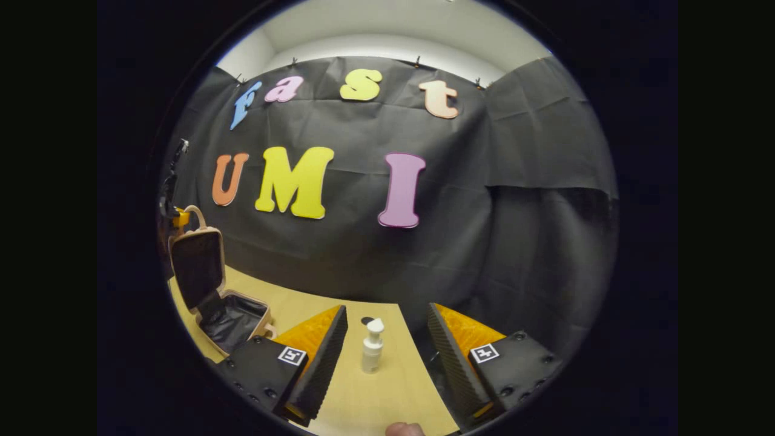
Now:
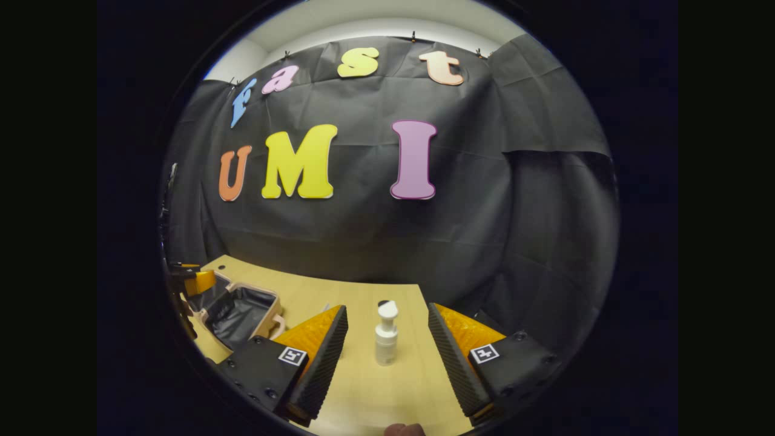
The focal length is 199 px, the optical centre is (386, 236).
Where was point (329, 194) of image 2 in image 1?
[321, 215]
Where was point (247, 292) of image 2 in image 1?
[238, 300]
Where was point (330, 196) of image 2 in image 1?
[322, 217]
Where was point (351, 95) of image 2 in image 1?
[349, 119]
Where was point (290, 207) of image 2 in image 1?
[281, 222]
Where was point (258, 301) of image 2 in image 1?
[248, 309]
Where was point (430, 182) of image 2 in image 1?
[415, 212]
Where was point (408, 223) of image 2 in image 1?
[391, 248]
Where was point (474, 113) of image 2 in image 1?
[464, 146]
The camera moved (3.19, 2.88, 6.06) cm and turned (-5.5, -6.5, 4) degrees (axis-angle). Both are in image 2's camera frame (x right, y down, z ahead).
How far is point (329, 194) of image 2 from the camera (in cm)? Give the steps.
Same point in image 1: (321, 215)
Lens distortion: too large to triangulate
Depth by eye ≈ 74.6 cm
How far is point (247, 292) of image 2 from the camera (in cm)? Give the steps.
Same point in image 1: (238, 300)
Lens distortion: too large to triangulate
Depth by eye ≈ 49.9 cm
